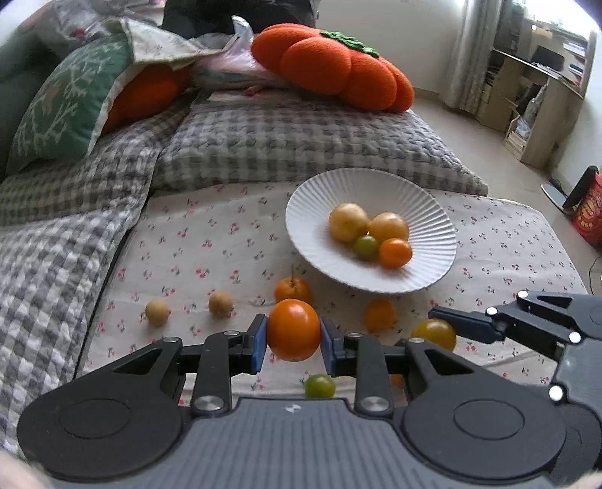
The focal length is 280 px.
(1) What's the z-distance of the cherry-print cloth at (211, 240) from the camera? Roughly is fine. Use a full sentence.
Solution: In this image, the depth of the cherry-print cloth at (211, 240) is roughly 36 centimetres.
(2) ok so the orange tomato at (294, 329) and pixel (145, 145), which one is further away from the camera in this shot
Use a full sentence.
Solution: Comparing how far the orange tomato at (294, 329) and pixel (145, 145) are from the camera, the farther is pixel (145, 145).
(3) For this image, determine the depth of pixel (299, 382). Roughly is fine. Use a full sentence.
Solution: Pixel (299, 382) appears at a camera distance of 24 centimetres.
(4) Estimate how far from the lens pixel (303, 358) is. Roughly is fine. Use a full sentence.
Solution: From the lens, pixel (303, 358) is about 14 centimetres away.
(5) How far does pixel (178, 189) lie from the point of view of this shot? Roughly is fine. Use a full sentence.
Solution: Relative to the camera, pixel (178, 189) sits at a depth of 42 centimetres.
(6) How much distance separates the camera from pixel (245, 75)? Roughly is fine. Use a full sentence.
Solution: From the look of it, pixel (245, 75) is 52 centimetres from the camera.
